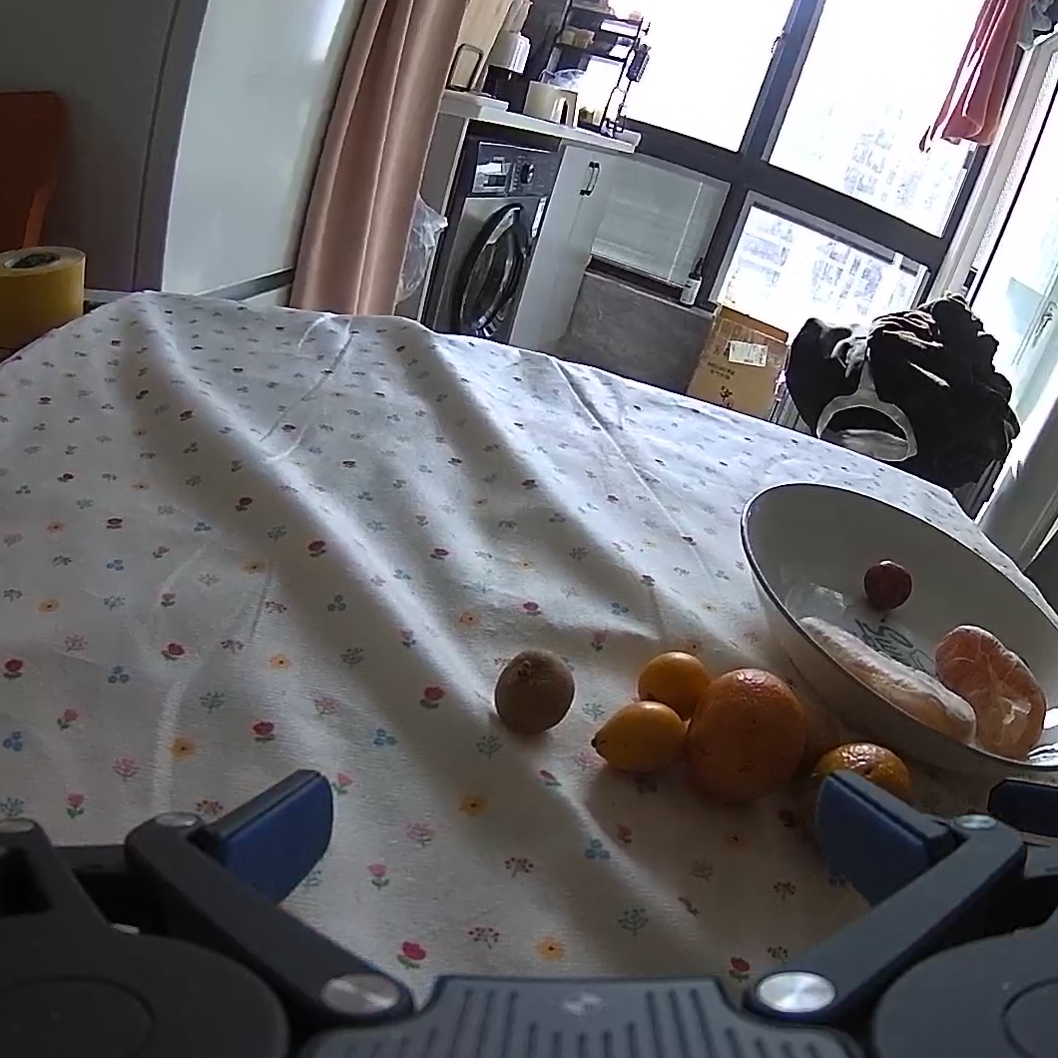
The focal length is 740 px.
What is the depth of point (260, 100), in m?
0.789
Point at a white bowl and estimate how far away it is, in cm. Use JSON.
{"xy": [811, 540], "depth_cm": 37.5}
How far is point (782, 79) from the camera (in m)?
2.163
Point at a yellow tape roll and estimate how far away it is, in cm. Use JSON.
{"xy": [29, 291], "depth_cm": 33.9}
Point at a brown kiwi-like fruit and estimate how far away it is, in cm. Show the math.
Position in the image: (534, 693)
Edges: (503, 723), (563, 663)
Apparent span = sqrt((563 - 503)**2 + (723 - 663)**2) = 85 px
True span ~ 2.7 cm
Depth = focal length * true span / apparent span = 740 * 2.7 / 85 = 23.5 cm
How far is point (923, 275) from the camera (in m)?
2.389
